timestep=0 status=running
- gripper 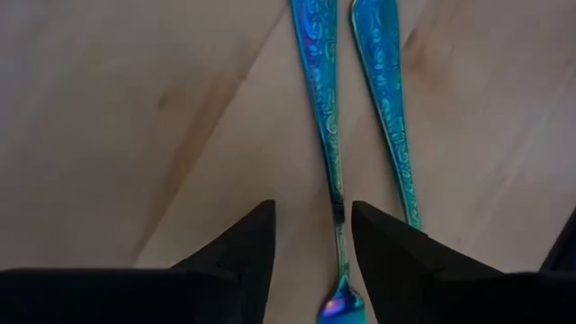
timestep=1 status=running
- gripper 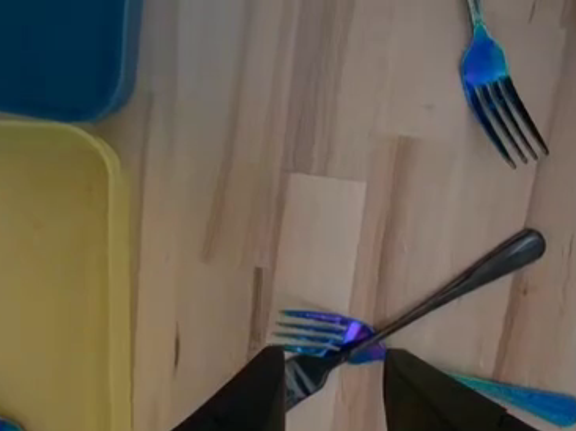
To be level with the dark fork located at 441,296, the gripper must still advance 169 mm.
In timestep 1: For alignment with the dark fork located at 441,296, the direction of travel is right.
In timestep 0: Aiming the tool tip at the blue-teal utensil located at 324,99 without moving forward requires 2 mm to the right and 42 mm up.
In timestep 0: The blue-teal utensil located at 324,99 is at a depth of 105 mm.
